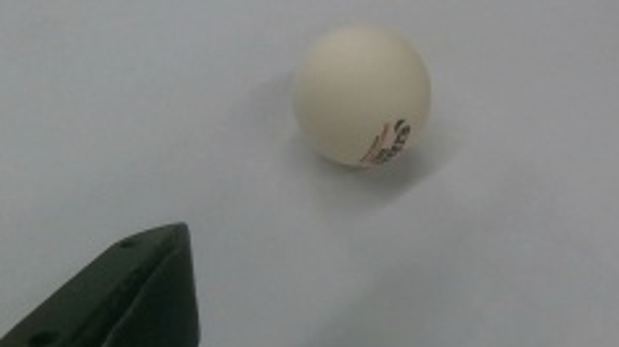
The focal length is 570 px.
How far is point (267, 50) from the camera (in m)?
0.201
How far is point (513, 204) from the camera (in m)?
0.175
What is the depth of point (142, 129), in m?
0.177
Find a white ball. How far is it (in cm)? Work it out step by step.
Pixel: (361, 79)
Endpoints: (361, 27), (361, 165)
Apparent span = 165 − 27 = 138 px
Real span ≈ 3.7 cm
Depth = focal length × real span / apparent span = 570 × 3.7 / 138 = 15.3 cm
